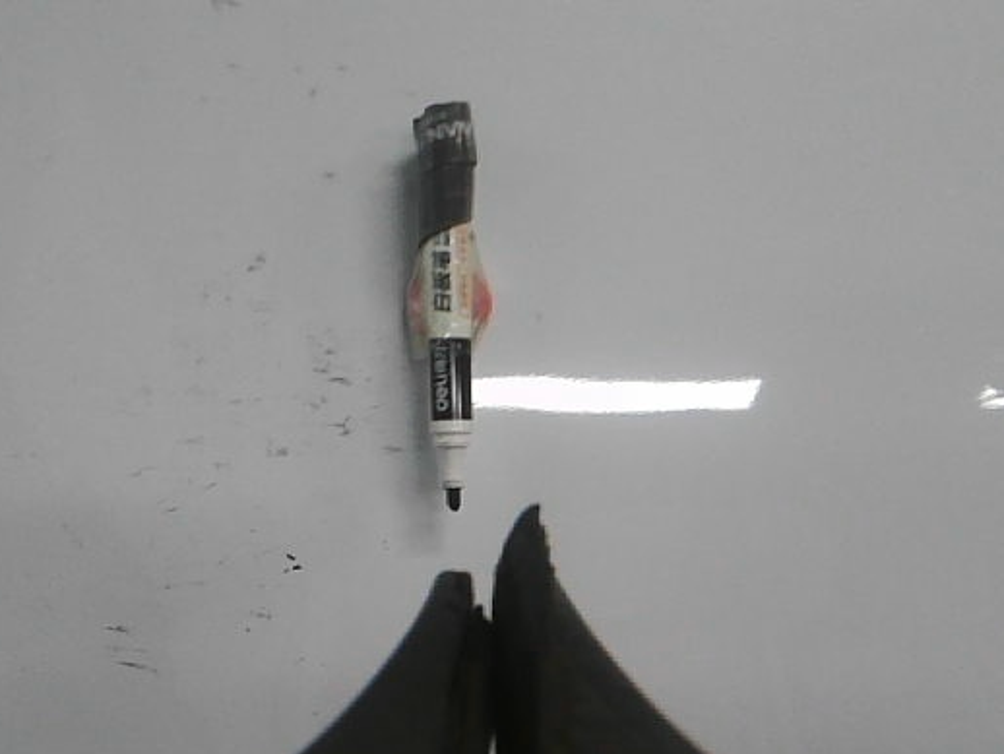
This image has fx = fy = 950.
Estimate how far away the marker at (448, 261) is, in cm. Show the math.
True span ≈ 13.4 cm
Edges: (448, 103), (448, 508)
Apparent span = 508 - 103 = 405 px
Distance = focal length · true span / apparent span = 950 · 13.4 / 405 = 31.4 cm
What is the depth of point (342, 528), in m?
0.332
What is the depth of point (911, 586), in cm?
35.3
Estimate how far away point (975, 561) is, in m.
0.355
